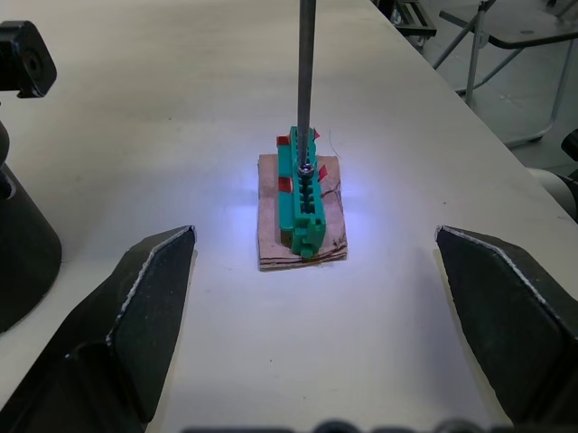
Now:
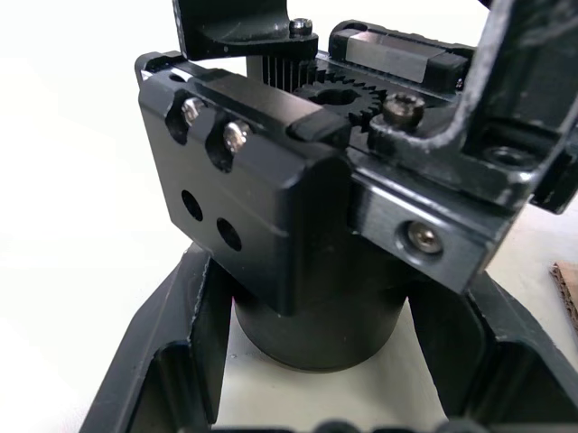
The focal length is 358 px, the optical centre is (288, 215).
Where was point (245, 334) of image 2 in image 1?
out of view
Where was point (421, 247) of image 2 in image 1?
moved
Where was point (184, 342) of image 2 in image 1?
moved
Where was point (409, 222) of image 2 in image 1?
moved
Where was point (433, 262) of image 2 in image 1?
moved
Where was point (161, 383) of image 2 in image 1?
on the gripper
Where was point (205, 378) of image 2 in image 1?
on the gripper
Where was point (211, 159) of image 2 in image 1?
out of view
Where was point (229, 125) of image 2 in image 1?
out of view
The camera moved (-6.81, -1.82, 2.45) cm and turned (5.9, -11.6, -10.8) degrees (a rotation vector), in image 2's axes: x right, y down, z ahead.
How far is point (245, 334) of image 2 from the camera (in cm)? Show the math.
Same point in image 1: out of view, so can't triangulate
Depth by eye ~ 8.7 cm
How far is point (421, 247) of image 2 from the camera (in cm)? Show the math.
Same point in image 1: it moved, so can't triangulate
Depth by eye ~ 5.1 cm
